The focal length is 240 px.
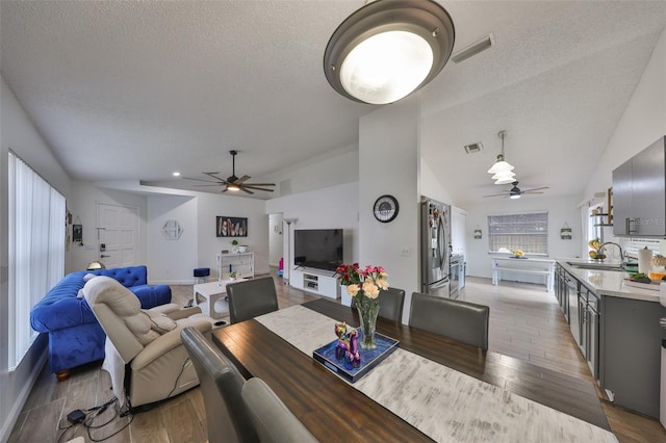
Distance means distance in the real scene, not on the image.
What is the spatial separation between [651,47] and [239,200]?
25.7 feet

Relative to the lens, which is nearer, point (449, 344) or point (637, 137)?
point (449, 344)

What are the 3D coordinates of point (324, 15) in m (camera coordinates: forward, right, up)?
(1.63, -0.06, 1.43)

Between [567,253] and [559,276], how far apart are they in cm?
258

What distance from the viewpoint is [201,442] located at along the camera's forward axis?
1.62m

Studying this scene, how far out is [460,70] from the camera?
7.61ft

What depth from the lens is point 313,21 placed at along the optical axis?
65.9 inches

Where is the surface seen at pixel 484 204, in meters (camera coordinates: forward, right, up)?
(6.82, 4.39, 0.50)

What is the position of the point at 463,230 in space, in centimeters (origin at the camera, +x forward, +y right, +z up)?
(645, 358, -24)

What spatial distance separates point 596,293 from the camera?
1938 mm

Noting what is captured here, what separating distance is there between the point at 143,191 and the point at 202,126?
4147mm

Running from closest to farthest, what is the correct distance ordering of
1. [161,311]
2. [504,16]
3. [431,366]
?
1. [431,366]
2. [504,16]
3. [161,311]

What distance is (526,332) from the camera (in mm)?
3273

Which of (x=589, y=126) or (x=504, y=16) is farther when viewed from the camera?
(x=589, y=126)

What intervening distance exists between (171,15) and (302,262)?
4635mm

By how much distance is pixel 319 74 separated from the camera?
2254 mm

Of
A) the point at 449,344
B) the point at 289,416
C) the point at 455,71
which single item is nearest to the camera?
the point at 289,416

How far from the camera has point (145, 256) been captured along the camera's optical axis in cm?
648

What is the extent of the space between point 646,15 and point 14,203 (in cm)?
539

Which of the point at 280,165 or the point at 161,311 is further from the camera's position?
the point at 280,165

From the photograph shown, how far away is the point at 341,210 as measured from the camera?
4988mm

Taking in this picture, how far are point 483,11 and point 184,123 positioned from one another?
3.35 m

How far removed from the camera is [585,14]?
1710mm
